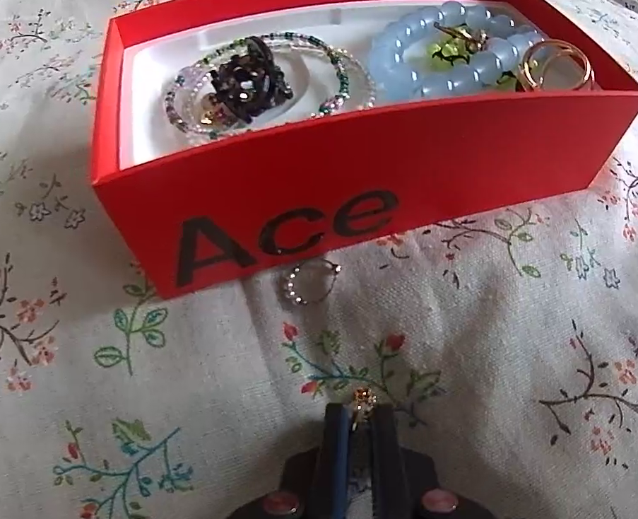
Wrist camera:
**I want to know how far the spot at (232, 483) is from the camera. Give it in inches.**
4.2 in.

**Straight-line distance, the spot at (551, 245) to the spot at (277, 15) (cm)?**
approx 13.5 cm

